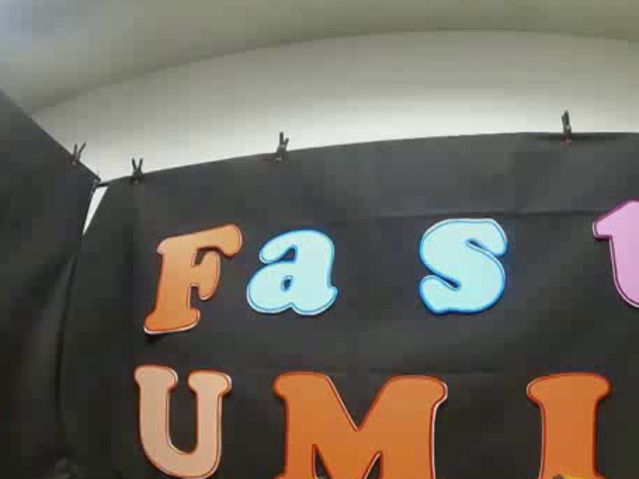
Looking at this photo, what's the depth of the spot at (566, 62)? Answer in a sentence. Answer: From the viewpoint of this photo, the spot at (566, 62) is 2.45 m away.
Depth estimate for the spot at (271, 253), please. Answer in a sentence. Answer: The spot at (271, 253) sits 1.14 m from the camera.
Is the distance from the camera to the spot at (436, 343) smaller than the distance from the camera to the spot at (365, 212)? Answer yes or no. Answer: Yes.
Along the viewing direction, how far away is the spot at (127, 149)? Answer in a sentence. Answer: In this image, the depth of the spot at (127, 149) is roughly 2.63 m.
